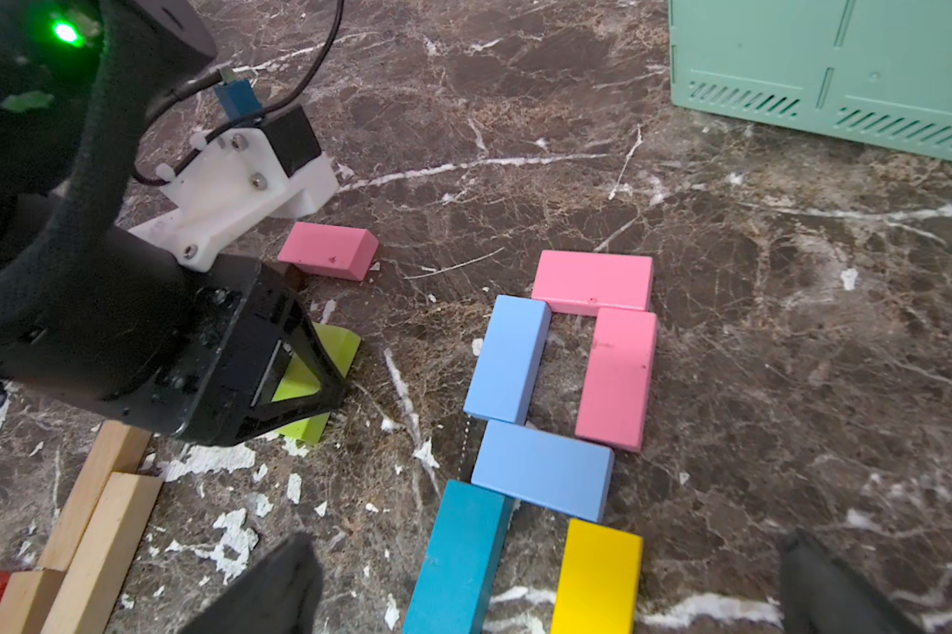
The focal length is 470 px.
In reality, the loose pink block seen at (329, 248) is 3 centimeters wide.
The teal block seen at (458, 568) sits 20 centimeters from the camera.
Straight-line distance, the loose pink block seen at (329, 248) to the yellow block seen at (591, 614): 24 centimeters.
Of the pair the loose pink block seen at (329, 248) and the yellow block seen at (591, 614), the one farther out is the loose pink block.
